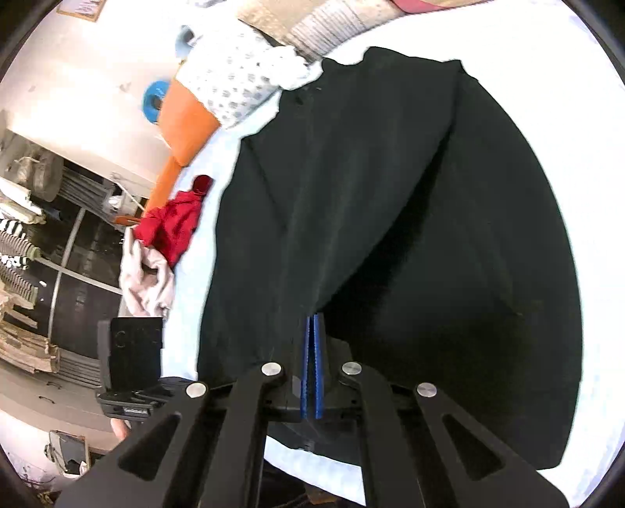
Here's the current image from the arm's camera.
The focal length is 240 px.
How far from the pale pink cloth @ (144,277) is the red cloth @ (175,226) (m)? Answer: Just about 0.230 m.
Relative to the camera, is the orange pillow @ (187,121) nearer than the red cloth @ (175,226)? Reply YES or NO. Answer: NO
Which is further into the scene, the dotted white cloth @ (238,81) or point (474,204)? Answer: The dotted white cloth @ (238,81).
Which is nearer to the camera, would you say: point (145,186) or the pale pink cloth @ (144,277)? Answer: The closer one is the pale pink cloth @ (144,277).
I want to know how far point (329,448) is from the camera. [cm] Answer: Point (329,448) sits about 16.2 cm away.
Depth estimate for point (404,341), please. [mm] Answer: Roughly 165 mm.
